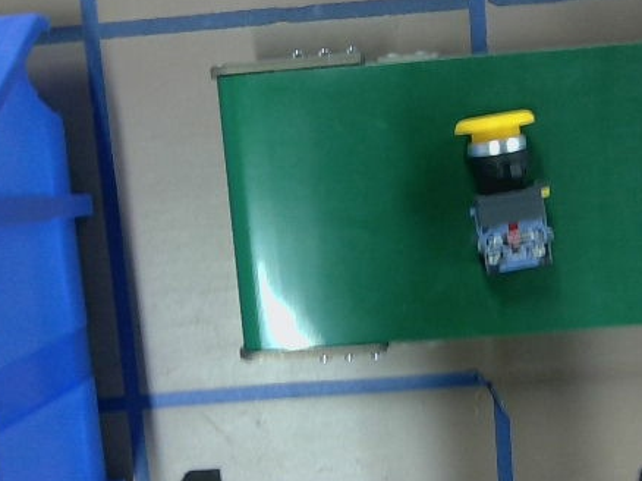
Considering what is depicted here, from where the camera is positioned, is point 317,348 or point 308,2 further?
point 308,2

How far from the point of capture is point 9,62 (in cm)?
35.3

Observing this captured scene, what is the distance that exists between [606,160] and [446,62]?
0.091 metres

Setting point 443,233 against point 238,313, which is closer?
point 443,233

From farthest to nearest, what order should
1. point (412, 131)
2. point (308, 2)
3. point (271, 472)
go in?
1. point (271, 472)
2. point (308, 2)
3. point (412, 131)

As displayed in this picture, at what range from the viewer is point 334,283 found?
34.4cm

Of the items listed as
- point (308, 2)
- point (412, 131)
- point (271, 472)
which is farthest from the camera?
point (271, 472)

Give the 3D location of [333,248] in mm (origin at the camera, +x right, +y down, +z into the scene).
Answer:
(6, 4, 342)

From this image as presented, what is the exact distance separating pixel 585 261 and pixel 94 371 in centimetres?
29.4

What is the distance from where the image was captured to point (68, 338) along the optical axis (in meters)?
0.405

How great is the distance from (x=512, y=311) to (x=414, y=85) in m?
0.121

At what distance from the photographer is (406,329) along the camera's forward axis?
1.119 ft

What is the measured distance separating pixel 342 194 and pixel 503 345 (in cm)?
14.3

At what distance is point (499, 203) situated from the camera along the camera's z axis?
326 mm

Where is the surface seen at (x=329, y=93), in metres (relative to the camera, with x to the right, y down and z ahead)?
(0.004, -0.072, 0.335)

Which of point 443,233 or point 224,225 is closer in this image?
point 443,233

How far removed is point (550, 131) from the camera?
0.321m

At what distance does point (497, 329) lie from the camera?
13.14 inches

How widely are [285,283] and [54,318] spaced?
0.446 ft

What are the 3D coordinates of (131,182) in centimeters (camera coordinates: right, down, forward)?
(-10.9, -3.4, 40.9)

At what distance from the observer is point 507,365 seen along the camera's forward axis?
1.312 ft

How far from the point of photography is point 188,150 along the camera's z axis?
0.402m

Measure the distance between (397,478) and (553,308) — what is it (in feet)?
0.518
